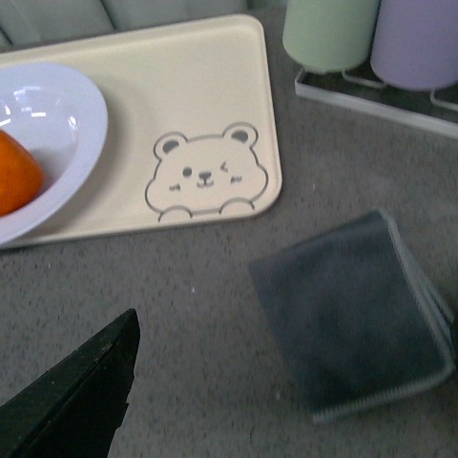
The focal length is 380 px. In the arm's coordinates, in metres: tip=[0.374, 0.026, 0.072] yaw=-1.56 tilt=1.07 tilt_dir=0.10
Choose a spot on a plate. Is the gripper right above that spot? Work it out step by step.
Plate: at (47, 104)
Going straight down, the gripper lands at: (307, 403)
Gap right in the image ≈ -0.259 m
Gap up in the image ≈ 0.290 m
Image right, in the arm's axes = (cos(yaw), sin(yaw)) = (cos(-1.56), sin(-1.56)) = (0.011, -1.000)
Image up, in the arm's axes = (-sin(yaw), cos(yaw)) = (1.000, 0.011)
Move = gap right · image right + gap up · image up = -0.259 · (0.011, -1.000) + 0.290 · (1.000, 0.011) = (0.287, 0.262) m
Goal = tip + move = (0.374, 0.026) + (0.287, 0.262) = (0.661, 0.288) m
Length of the move = √(0.287² + 0.262²) = 0.389 m
Lined up (within 0.02 m)? 0.389 ≥ 0.02, so no
